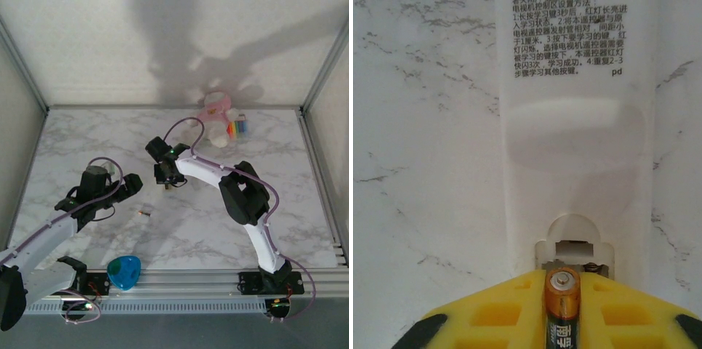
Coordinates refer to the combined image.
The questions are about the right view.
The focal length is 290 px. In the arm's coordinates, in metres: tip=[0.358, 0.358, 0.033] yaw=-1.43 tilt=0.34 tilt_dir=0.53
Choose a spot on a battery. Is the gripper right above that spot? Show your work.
Battery: at (562, 294)
Spot straight below the gripper: (562, 287)
Error right in the picture ≈ 0.003 m
Error up in the picture ≈ 0.004 m
Picture right, in the arm's axes = (cos(yaw), sin(yaw)) = (cos(-1.43), sin(-1.43)) = (0.140, -0.990)
Picture up, in the arm's axes = (-sin(yaw), cos(yaw)) = (0.990, 0.140)
Move = error right × picture right + error up × picture up = 0.003 × (0.140, -0.990) + 0.004 × (0.990, 0.140) = (0.004, -0.002) m
New position = tip + move = (0.358, 0.358) + (0.004, -0.002) = (0.362, 0.356) m
Distance to move = √(0.004² + (-0.002)²) = 0.004 m
Lined up (within 0.02 m)? 0.004 < 0.02, so yes
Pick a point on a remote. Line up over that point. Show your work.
Remote: at (575, 146)
Spot straight below the gripper: (562, 287)
Error right in the picture ≈ 0.004 m
Error up in the picture ≈ 0.045 m
Picture right, in the arm's axes = (cos(yaw), sin(yaw)) = (cos(-1.43), sin(-1.43)) = (0.140, -0.990)
Picture up, in the arm's axes = (-sin(yaw), cos(yaw)) = (0.990, 0.140)
Move = error right × picture right + error up × picture up = 0.004 × (0.140, -0.990) + 0.045 × (0.990, 0.140) = (0.045, 0.002) m
New position = tip + move = (0.358, 0.358) + (0.045, 0.002) = (0.403, 0.360) m
Distance to move = √(0.045² + 0.002²) = 0.045 m
Already lined up (within 0.02 m)? 0.045 ≥ 0.02, so no
